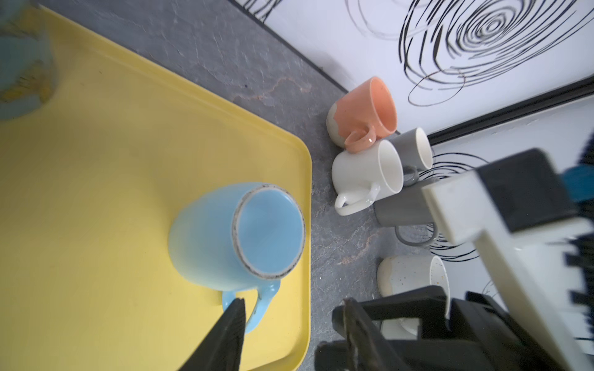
Should a gripper that must stay clear of the handle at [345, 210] avoid moving right from the blue mug at [230, 266], as seen by the camera?
A. no B. yes
B.
Suppose a cable pulls the handle and the blue mug at [230, 266] toward the lens at the same speed. Does the handle arrive first?
A. yes B. no
B.
Starting a slow upward pan at the bottom of the picture, which would a viewer see before the other: the blue mug at [230, 266] or the handle?
A. the handle B. the blue mug
B.
To put the blue mug at [230, 266] on the opposite side of the handle in the camera's view, should it be moved right or left?
A. right B. left
A.
